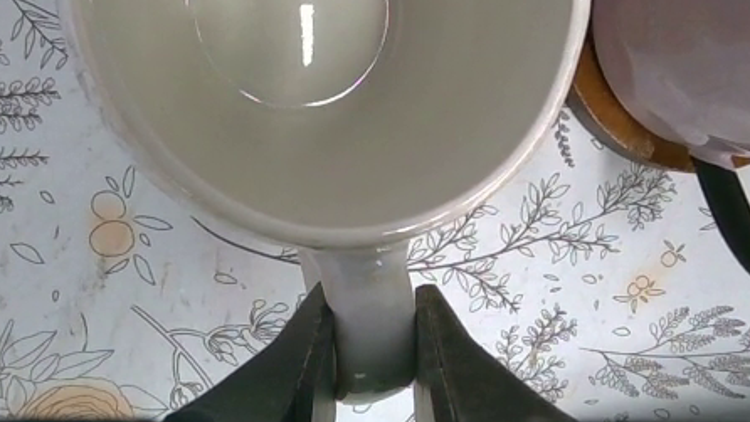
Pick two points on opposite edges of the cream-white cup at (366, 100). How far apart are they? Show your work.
Physical size ≈ 7.2 cm
Endpoints: (103, 100), (562, 100)
Size in pixels = 562 - 103 = 459 px
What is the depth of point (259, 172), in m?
0.121
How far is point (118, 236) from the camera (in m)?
0.194
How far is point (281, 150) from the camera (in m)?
0.135
